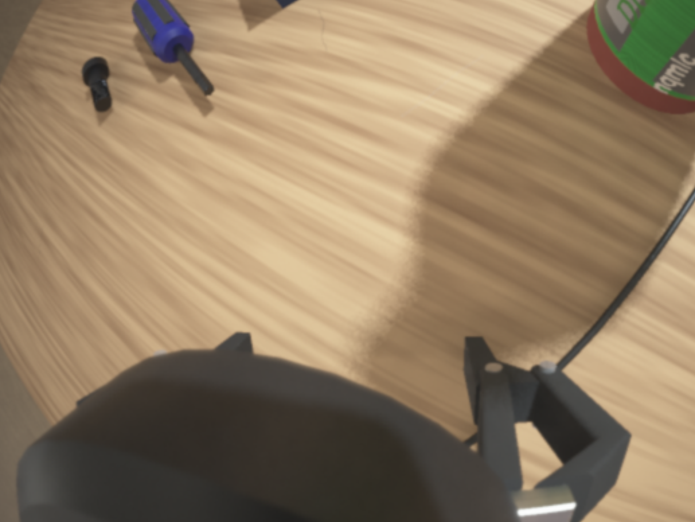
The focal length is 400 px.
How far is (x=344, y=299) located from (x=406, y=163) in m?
0.06

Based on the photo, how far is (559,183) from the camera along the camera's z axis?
122 mm

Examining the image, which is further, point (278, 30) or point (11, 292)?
point (11, 292)

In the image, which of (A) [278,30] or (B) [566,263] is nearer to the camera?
(B) [566,263]

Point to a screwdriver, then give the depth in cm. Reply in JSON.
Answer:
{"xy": [168, 35], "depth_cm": 16.1}

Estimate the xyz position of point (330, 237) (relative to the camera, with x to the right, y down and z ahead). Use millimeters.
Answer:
(-7, -9, 149)

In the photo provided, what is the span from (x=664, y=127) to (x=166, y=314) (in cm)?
22.9

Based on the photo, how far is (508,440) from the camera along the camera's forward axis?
0.220ft

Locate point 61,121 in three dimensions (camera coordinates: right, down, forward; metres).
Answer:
(-0.211, -0.095, 0.223)

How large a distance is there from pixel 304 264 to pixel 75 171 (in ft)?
0.59

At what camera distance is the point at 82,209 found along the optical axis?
20.4 centimetres

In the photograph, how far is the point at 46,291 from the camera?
0.713 ft

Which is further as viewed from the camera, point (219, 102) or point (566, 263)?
point (219, 102)

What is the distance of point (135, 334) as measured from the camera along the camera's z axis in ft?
0.60

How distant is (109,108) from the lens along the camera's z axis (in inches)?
7.70

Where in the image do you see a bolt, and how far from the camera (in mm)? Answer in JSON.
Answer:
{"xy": [97, 82], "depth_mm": 189}

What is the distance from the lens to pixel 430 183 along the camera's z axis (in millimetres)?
138

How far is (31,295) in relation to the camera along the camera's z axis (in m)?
0.23

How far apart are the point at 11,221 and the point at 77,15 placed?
0.17m
